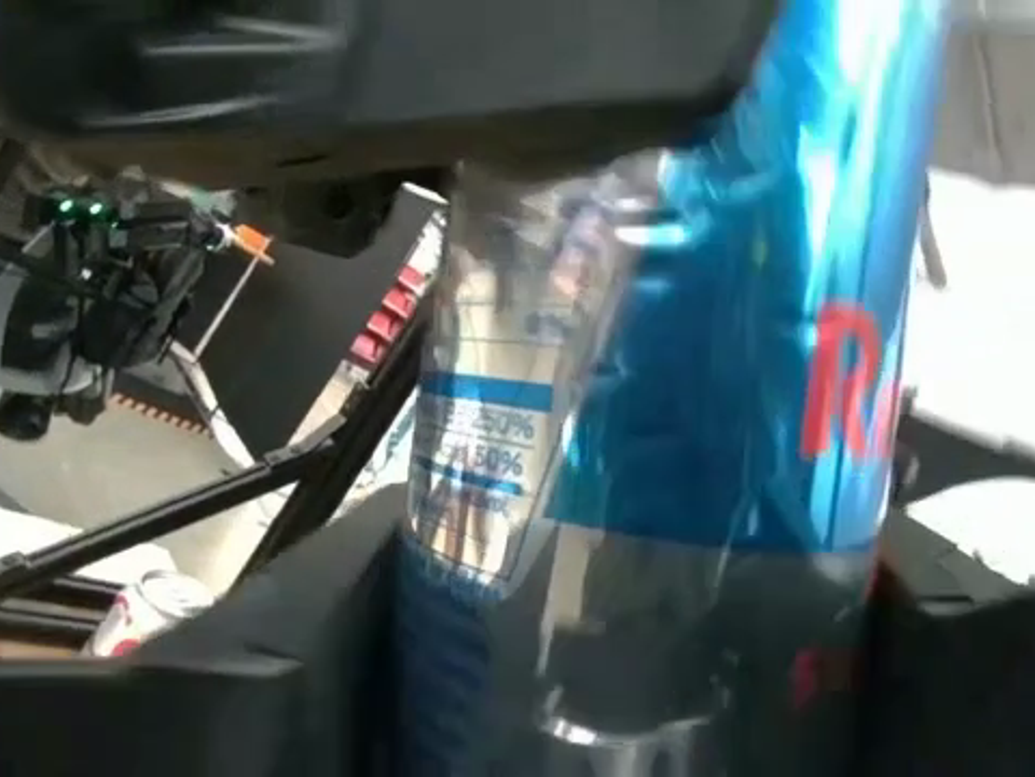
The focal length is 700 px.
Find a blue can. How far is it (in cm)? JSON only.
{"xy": [665, 359], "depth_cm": 6.8}
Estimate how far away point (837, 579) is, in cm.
7.1
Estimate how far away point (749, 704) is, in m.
0.07
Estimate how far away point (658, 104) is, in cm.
6.8
